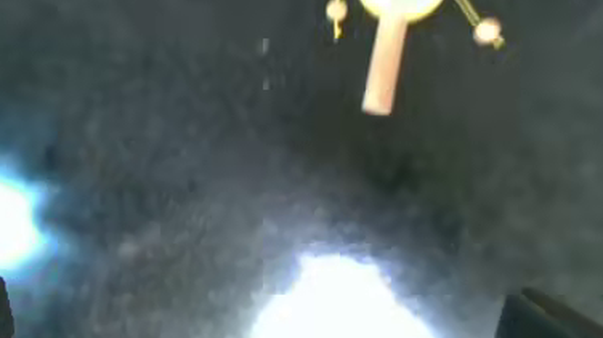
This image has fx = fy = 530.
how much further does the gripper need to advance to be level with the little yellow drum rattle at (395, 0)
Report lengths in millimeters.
227
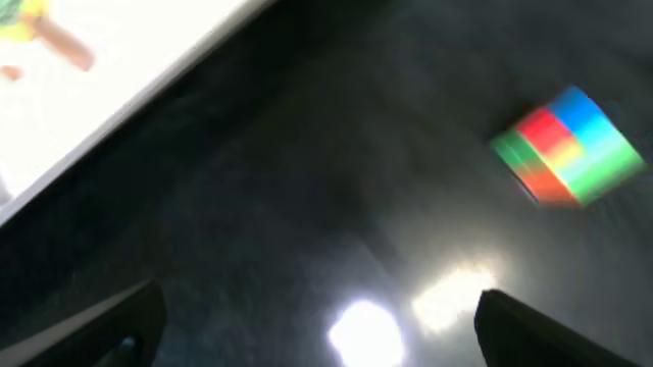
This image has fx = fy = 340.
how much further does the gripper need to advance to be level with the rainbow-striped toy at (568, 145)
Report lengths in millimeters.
139
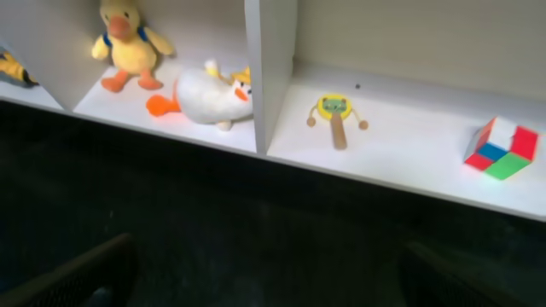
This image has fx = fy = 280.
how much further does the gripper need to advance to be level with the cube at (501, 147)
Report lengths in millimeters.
226
